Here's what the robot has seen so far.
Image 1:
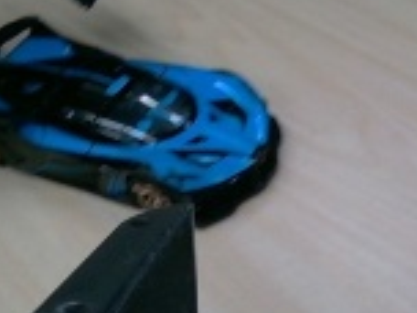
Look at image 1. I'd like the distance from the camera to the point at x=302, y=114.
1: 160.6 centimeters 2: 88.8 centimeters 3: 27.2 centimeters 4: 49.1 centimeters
3

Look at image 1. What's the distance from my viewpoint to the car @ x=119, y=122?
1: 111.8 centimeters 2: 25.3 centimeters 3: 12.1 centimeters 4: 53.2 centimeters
2

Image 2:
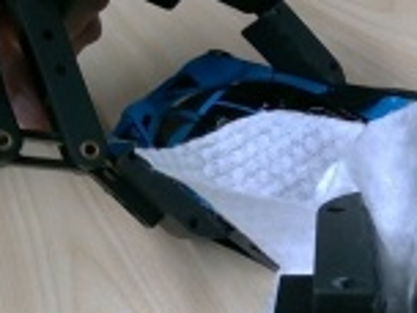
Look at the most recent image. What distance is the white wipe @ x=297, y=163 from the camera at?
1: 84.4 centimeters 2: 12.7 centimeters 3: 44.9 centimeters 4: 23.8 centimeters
2

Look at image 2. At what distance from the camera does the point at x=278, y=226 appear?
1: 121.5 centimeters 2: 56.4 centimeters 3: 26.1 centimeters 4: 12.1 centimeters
4

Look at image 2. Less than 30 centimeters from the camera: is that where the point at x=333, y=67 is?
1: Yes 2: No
1

